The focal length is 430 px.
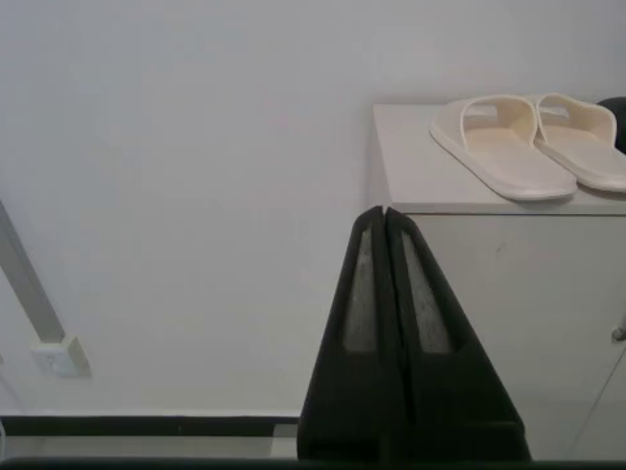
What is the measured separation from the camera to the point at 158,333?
0.596 m

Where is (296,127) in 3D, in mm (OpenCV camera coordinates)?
(-16, -111, 442)

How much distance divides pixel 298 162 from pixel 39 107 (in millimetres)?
261

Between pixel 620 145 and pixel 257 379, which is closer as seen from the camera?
pixel 620 145

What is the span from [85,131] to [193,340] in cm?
30.1

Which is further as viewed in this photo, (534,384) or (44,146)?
(44,146)

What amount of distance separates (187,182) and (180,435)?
1.501 feet

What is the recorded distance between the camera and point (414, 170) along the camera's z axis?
27.7cm

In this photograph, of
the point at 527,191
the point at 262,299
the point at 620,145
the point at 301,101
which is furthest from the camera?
the point at 262,299

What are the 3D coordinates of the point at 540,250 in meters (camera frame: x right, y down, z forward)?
(0.145, 0.009, 0.257)

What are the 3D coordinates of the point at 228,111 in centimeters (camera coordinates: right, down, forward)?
(-8.4, -12.5, 43.7)

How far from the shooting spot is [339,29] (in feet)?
1.297

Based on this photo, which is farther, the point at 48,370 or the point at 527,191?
the point at 48,370

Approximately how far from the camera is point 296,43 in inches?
15.86

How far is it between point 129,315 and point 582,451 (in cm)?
55.2

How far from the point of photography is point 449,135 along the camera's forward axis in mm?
308

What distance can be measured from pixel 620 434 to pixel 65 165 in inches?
24.45

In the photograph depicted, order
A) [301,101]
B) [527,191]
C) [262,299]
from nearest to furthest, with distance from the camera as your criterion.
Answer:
[527,191]
[301,101]
[262,299]

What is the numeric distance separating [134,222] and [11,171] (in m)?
0.133

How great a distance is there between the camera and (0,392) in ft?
2.213

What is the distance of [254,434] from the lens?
2.300ft

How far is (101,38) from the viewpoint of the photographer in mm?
408

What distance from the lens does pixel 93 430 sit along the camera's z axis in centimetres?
70.4
